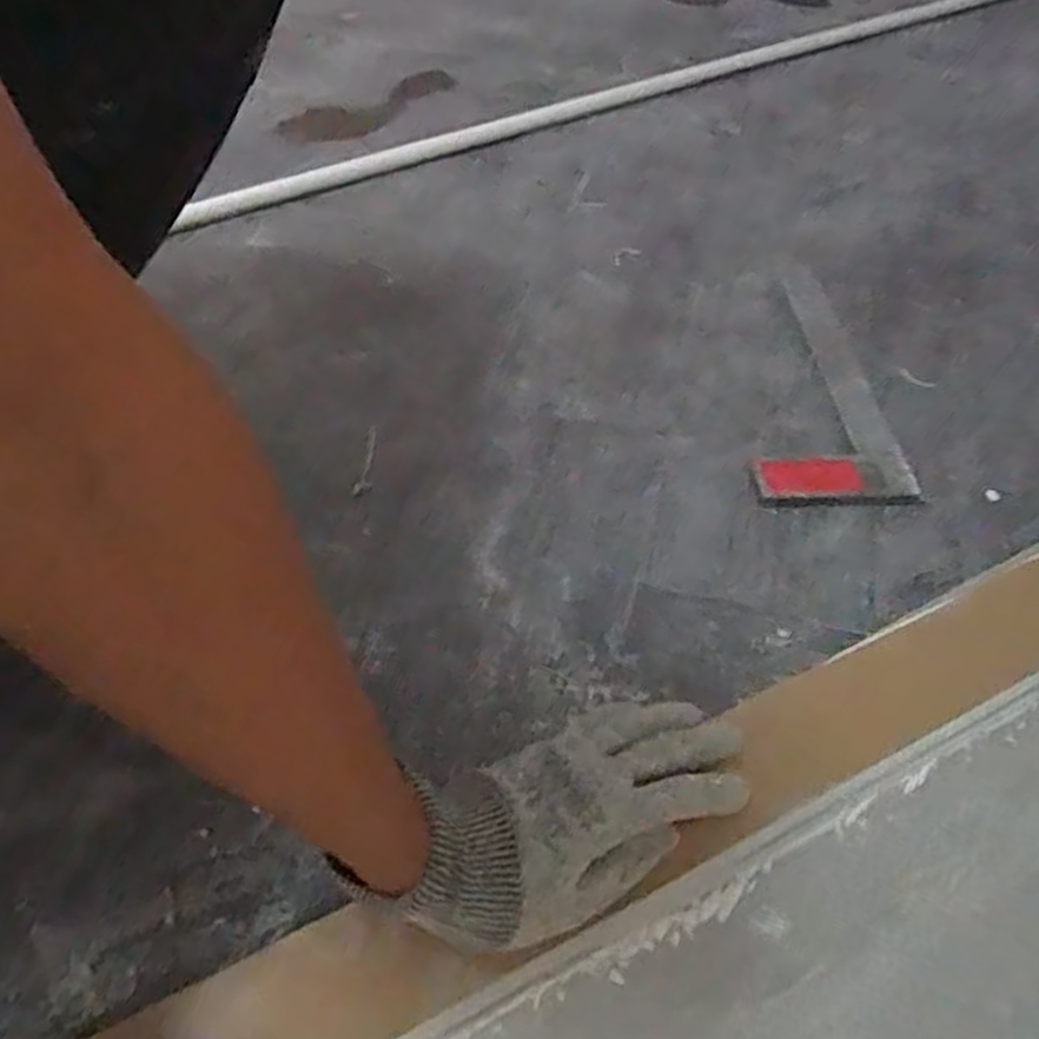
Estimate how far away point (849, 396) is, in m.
0.694
